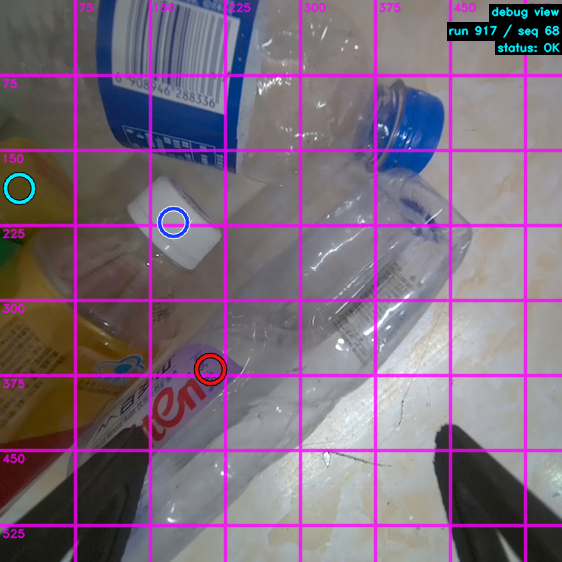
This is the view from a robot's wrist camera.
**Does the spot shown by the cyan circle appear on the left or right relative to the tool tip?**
Left.

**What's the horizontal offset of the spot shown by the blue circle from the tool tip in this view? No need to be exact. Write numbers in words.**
Four centimetres left.

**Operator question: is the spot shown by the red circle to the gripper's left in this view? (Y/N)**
Y.

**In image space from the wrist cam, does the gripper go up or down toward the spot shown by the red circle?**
Up.

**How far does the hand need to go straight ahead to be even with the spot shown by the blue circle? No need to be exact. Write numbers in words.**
Four centimetres.

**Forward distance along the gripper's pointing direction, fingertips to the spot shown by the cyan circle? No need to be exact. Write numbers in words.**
Four centimetres.

